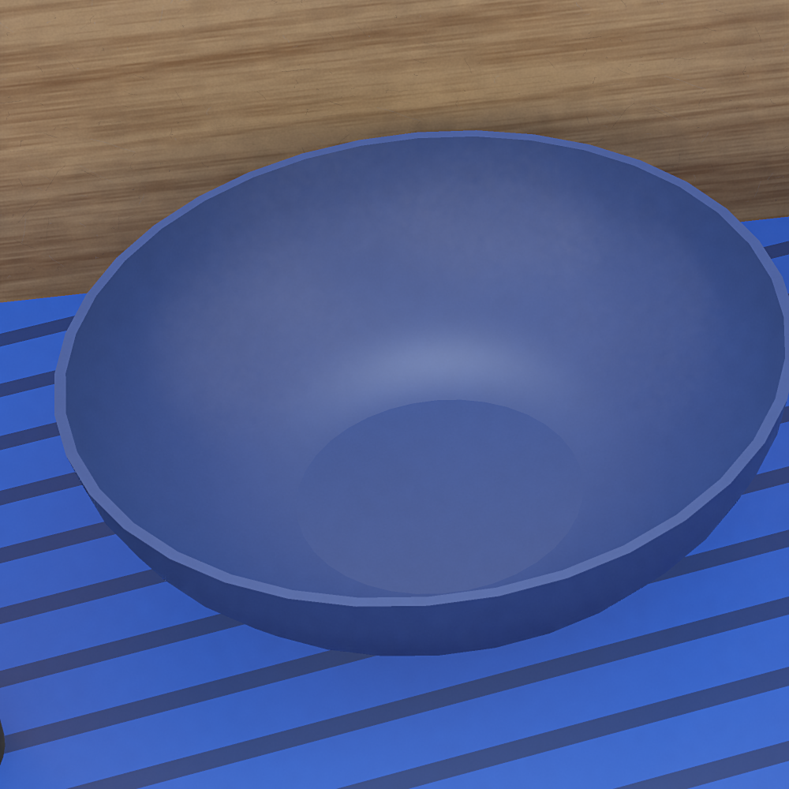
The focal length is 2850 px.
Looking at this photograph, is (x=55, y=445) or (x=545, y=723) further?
(x=55, y=445)

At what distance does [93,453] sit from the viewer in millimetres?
753

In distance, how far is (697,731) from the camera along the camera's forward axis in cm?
71.1

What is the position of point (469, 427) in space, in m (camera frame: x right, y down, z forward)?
(0.021, 0.009, 0.802)

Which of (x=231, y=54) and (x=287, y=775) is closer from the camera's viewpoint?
(x=287, y=775)

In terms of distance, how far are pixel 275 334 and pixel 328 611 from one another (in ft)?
0.511

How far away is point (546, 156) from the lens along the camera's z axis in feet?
2.674

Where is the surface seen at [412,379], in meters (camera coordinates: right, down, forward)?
(0.005, -0.004, 0.819)

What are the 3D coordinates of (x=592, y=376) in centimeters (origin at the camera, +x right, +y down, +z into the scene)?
(5.6, -0.5, 80.6)

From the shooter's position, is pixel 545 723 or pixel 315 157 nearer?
pixel 545 723

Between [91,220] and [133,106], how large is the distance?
4.3cm

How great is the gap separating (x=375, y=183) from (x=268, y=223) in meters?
0.033

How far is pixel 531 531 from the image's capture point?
0.767m

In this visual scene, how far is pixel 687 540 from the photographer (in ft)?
2.287

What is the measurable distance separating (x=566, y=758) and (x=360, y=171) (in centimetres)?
20.1

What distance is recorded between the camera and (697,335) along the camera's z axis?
78.8cm

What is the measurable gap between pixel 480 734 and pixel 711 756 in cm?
5.8

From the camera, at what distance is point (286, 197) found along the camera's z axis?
821 millimetres

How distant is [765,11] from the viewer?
2.695 feet

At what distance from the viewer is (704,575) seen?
0.753 m

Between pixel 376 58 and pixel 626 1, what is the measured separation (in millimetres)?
74
